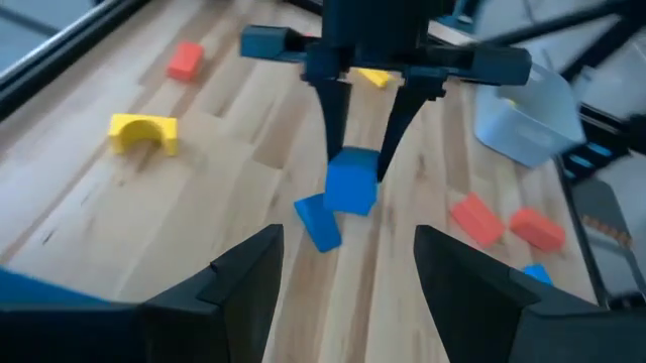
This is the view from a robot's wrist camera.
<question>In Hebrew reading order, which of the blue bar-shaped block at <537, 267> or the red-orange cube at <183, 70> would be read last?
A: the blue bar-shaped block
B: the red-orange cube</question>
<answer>B</answer>
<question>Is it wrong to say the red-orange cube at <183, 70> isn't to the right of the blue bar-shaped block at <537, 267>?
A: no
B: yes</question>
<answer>A</answer>
